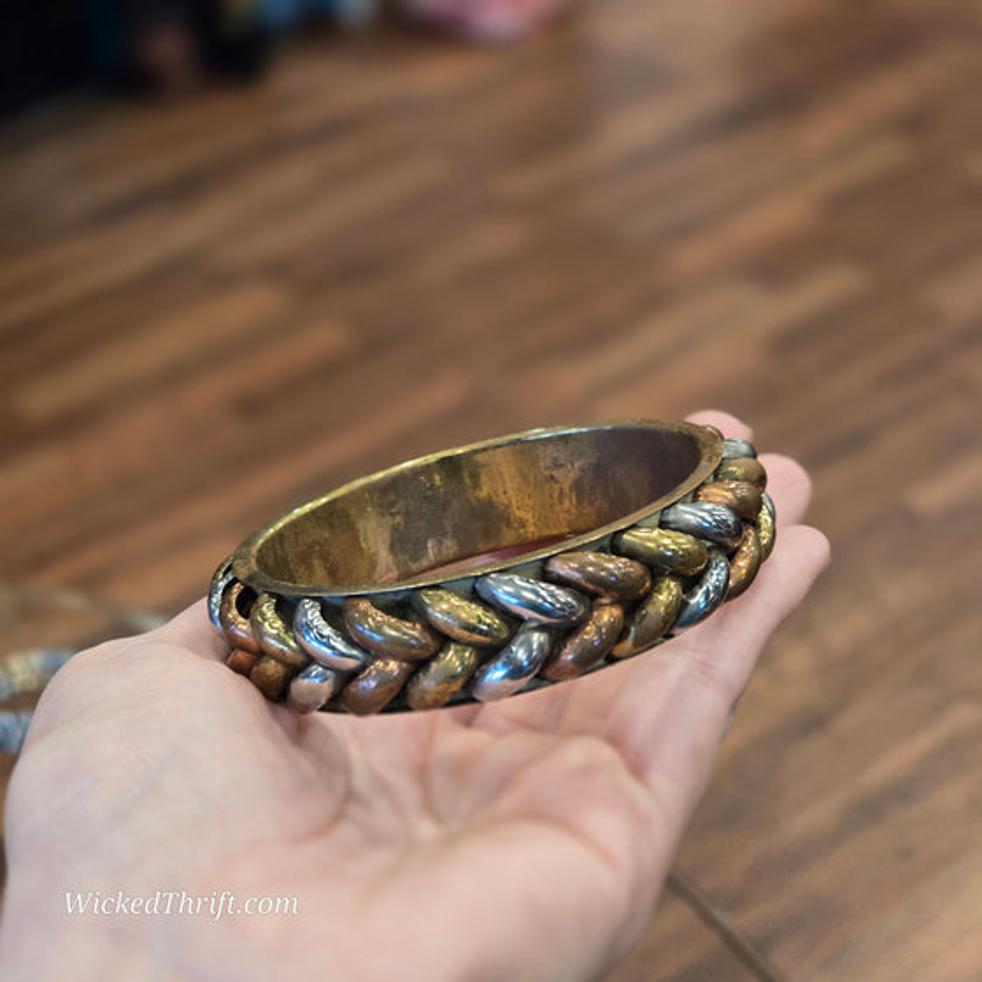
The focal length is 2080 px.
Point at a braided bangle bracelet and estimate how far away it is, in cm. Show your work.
Pixel: (493, 569)
Endpoints: (225, 637), (767, 500)
Apparent size = sqrt((767 - 225)^2 + (637 - 500)^2) = 559 px
Physical size: about 7.7 cm
Distance from the camera = focal length * physical size / apparent size = 2080 * 7.7 / 559 = 28.7 cm
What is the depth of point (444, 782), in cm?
28.5
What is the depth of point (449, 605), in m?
0.277
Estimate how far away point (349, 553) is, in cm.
32.9
